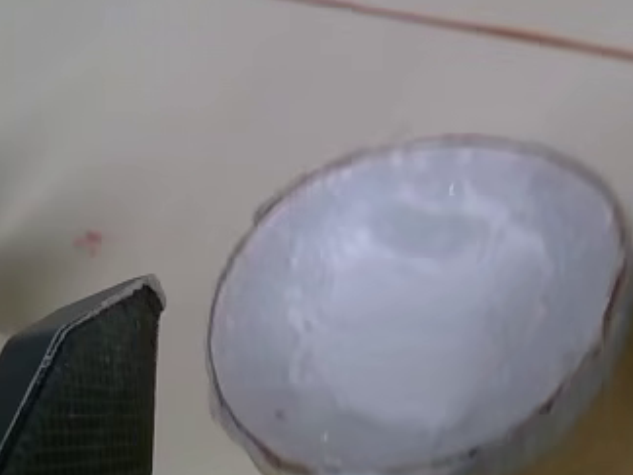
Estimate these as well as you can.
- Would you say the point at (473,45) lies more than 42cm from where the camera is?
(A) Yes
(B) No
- B
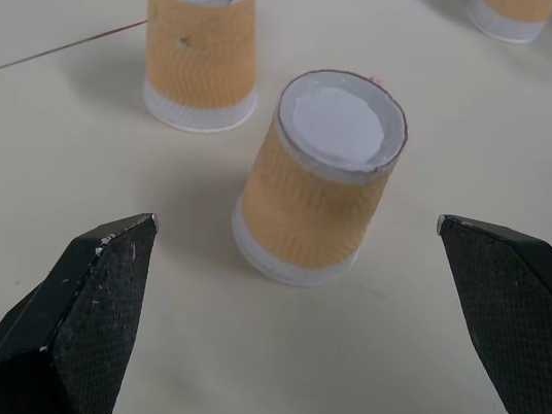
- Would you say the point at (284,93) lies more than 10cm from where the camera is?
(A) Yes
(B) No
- A
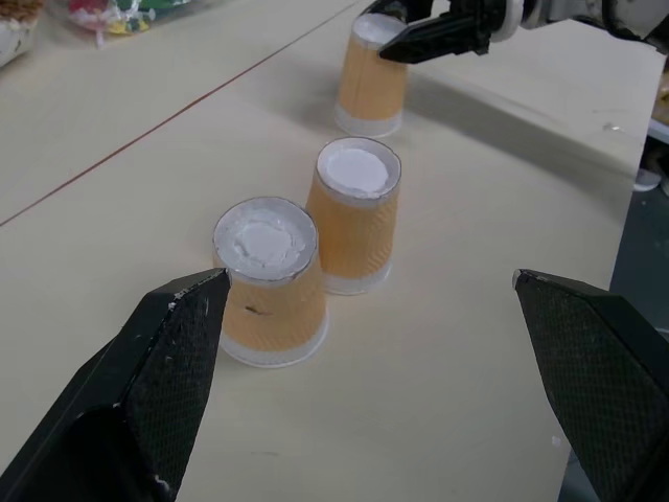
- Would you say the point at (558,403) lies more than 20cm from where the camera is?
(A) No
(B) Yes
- A
